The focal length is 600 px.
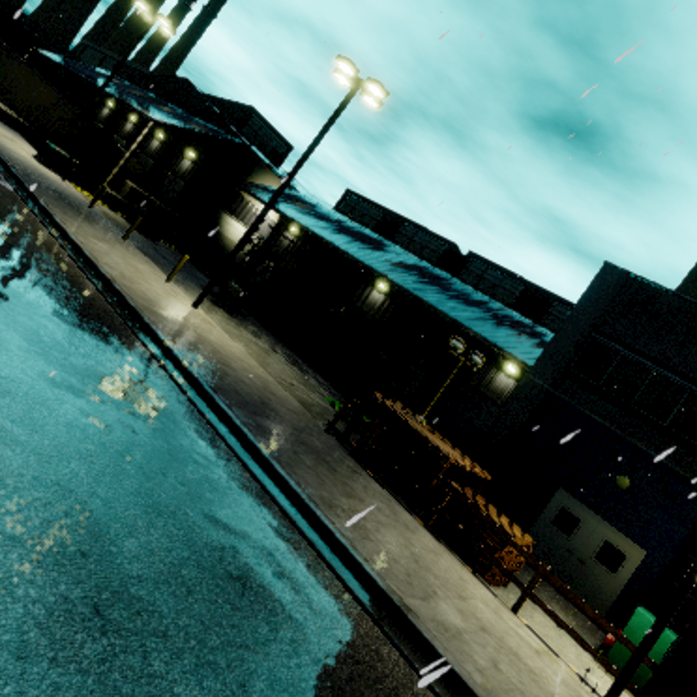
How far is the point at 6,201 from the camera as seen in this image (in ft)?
56.4

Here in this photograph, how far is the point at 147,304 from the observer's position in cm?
1602

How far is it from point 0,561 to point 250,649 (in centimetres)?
254

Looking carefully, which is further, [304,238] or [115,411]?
[304,238]

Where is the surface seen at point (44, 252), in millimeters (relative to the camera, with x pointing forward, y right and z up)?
(14817, -7682, 2490)

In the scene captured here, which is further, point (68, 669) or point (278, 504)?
point (278, 504)

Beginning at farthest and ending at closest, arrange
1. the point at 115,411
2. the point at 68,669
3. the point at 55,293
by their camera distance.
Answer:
the point at 55,293, the point at 115,411, the point at 68,669

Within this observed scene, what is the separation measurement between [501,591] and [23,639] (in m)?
12.2

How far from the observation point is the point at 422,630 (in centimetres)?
888

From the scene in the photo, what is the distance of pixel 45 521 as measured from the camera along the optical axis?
230 inches

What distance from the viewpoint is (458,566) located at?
1341cm

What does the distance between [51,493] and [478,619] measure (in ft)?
25.8

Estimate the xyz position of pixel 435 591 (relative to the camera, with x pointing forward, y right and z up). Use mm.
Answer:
(10908, 1479, -4071)

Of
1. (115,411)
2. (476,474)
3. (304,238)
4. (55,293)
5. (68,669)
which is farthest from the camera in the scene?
(304,238)

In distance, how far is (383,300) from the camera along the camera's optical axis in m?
35.5

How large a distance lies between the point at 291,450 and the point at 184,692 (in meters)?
7.55

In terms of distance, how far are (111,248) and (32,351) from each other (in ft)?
40.5

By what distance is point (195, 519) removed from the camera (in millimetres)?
7888

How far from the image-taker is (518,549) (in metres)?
13.3

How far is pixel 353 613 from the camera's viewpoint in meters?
8.62

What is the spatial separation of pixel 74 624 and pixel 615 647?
43.6ft

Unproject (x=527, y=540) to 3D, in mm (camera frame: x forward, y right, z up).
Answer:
(14699, 4152, -4361)

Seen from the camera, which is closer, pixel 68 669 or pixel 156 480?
pixel 68 669
